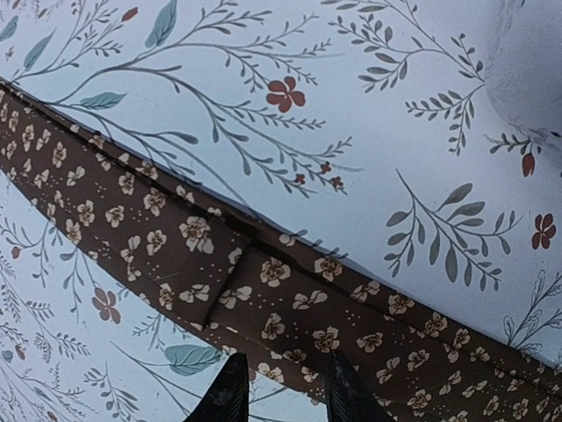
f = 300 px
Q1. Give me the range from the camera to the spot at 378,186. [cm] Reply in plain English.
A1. Seen from the camera, the spot at 378,186 lies at a depth of 10.6 centimetres.

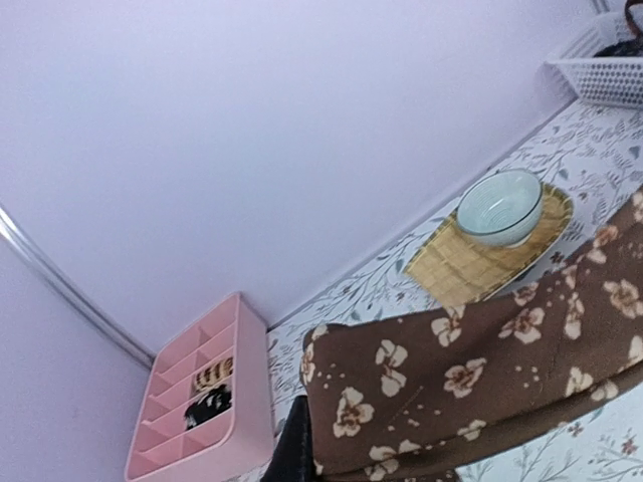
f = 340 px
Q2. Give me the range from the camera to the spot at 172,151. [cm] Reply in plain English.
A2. Seen from the camera, the spot at 172,151 lies at a depth of 47.6 centimetres.

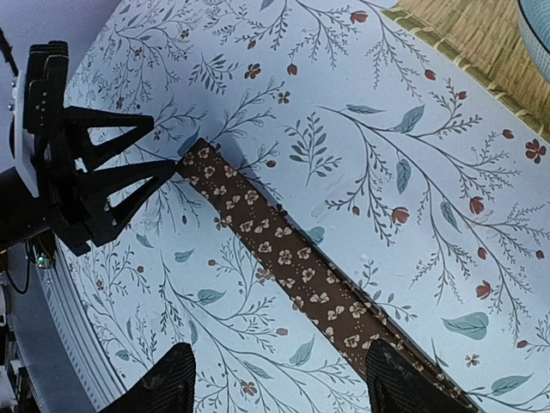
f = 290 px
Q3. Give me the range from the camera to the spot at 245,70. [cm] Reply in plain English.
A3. Seen from the camera, the spot at 245,70 lies at a depth of 24.8 centimetres.

